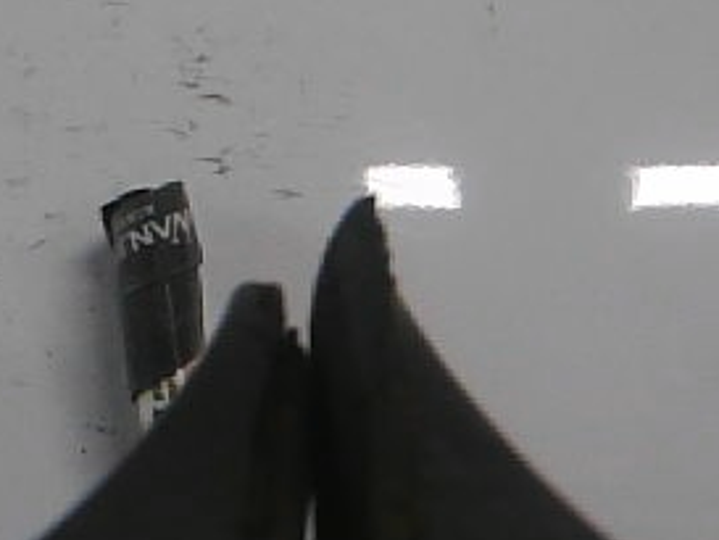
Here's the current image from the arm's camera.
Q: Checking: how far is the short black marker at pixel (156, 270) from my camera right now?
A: 30.2 cm
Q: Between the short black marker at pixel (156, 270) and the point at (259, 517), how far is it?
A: 21.9 cm
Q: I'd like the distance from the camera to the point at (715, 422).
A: 34.0 cm
